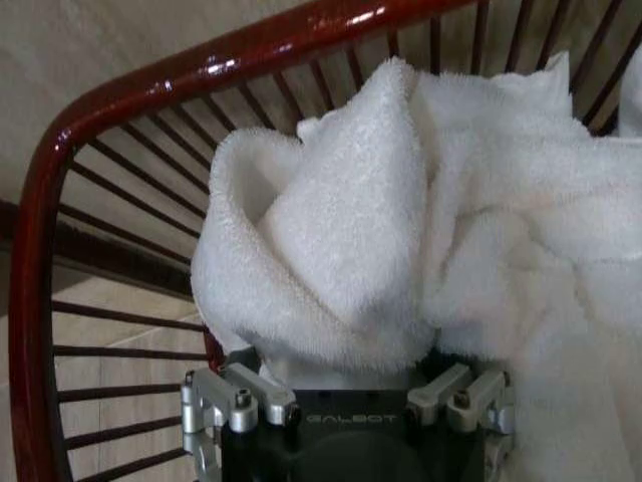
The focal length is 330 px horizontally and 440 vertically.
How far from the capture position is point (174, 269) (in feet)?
1.28

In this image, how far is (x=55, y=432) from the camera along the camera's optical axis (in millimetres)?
161

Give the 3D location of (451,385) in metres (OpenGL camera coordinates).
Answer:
(0.055, -0.045, -0.141)

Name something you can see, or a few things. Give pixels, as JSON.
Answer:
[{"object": "fluffy white towel", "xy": [421, 231]}]

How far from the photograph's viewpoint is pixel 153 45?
19.2 cm

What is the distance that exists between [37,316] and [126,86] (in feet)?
0.34

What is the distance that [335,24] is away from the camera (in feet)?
0.49

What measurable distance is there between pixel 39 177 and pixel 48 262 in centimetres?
3.7

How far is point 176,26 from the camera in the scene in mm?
188

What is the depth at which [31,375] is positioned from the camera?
0.16m

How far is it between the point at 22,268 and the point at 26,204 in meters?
0.03

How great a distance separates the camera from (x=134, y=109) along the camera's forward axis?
0.586 feet

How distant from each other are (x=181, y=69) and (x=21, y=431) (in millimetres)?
154

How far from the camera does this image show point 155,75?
0.17m

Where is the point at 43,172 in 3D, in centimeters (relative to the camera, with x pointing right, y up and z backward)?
(-16.2, 3.2, -18.5)
